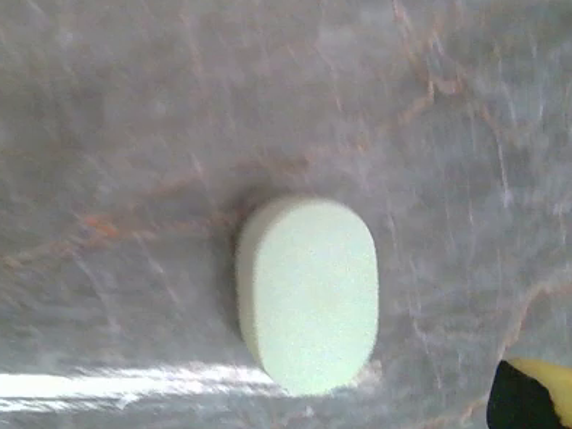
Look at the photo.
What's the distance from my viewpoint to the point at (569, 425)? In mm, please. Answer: 74 millimeters
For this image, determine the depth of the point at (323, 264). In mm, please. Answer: 169 millimeters
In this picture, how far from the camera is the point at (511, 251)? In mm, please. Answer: 229 millimeters
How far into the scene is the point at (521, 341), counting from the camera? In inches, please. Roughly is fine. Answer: 9 inches
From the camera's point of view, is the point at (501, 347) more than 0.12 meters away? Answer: yes
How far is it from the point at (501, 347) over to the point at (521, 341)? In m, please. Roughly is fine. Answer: 0.01 meters
